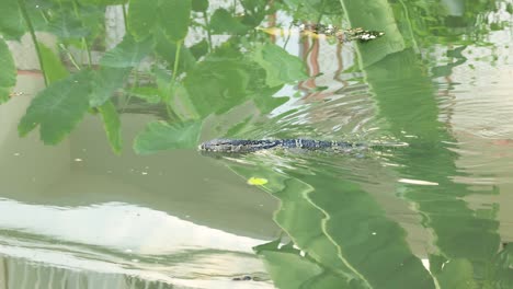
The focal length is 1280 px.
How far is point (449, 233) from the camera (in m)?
3.322
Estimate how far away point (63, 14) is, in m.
3.483
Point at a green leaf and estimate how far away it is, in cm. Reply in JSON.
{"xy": [58, 108], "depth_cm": 343.2}
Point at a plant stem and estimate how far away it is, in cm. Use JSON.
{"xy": [175, 62], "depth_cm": 347.5}
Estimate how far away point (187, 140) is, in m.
3.863
